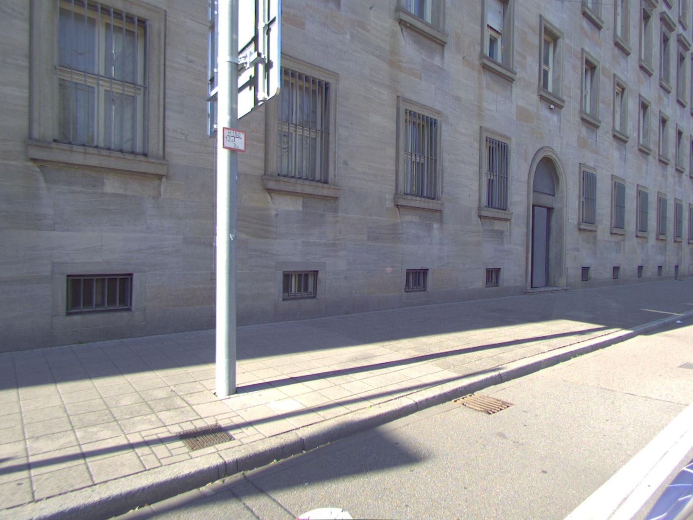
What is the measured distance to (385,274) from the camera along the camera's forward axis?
9611 mm

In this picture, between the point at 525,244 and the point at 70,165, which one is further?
the point at 525,244

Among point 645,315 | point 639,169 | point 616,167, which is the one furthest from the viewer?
point 639,169

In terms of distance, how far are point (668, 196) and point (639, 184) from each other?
448cm

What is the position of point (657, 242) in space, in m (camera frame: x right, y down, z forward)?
(16.19, -0.89, 22.18)

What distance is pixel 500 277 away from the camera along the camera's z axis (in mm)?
12760

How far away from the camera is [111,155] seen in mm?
5977

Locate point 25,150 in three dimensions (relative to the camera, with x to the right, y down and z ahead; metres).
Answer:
(-4.04, -1.33, 5.45)

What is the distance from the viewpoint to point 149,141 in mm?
6384

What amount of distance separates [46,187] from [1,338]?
6.16 ft

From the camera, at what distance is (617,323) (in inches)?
349

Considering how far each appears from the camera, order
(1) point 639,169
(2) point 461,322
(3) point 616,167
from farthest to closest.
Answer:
(1) point 639,169 > (3) point 616,167 > (2) point 461,322

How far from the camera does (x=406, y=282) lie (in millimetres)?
10103

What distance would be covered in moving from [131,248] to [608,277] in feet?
60.2

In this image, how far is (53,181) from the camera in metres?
5.67

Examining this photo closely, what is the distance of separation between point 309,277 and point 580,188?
41.6 ft

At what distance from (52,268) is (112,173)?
1.46 metres

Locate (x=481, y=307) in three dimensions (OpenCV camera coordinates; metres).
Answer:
(3.21, 1.09, 10.16)

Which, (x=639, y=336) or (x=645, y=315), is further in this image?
(x=645, y=315)

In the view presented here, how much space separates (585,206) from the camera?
16269mm

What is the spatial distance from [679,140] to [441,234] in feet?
73.8

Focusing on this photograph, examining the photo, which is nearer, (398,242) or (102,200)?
(102,200)

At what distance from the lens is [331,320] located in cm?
807
